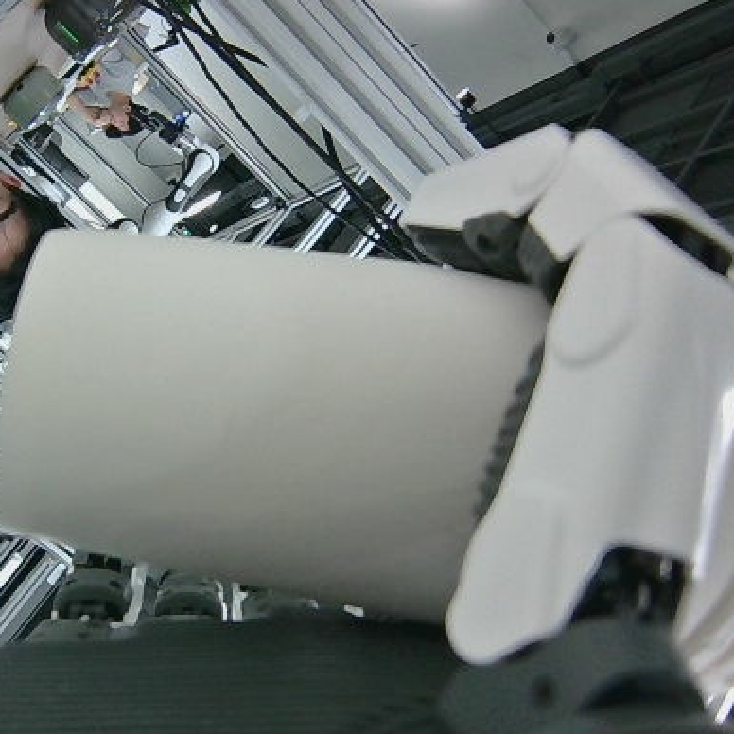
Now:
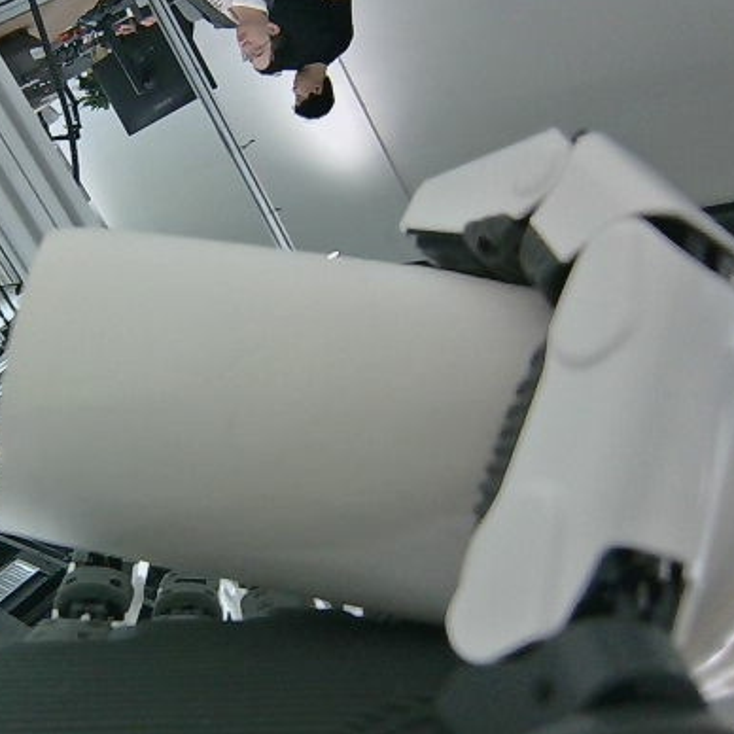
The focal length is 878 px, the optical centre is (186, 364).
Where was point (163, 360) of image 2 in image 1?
moved
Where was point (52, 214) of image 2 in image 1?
[312, 13]
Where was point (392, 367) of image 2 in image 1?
moved
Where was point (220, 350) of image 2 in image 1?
moved
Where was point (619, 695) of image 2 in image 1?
on the gripper
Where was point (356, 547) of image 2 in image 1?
moved
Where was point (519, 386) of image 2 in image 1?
moved
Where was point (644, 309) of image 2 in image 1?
moved
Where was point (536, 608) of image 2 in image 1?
on the gripper
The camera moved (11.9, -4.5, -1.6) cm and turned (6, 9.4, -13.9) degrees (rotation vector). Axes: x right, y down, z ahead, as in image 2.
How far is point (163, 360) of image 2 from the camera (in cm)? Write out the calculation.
Match in image 1: it moved, so can't triangulate
Depth: about 11.7 cm
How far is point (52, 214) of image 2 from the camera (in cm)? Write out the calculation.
Match in image 1: (312, 13)
Lens distortion: small
Corrected for the turn = (312, 13) rotated by (-6, -9.4, 13.9) degrees = (232, 141)
Shift in x = 232 - 52 = 180 px
Pixels from centre = 232 - 186 = 46 px
Depth = (focal length * move right - pixels from centre * move ahead) / shift = (878 * 11.9 - 46 * (-1.6)) / 180 = (10448.2 - (-73.6)) / 180 = 10521.8 / 180 = 58.5 cm
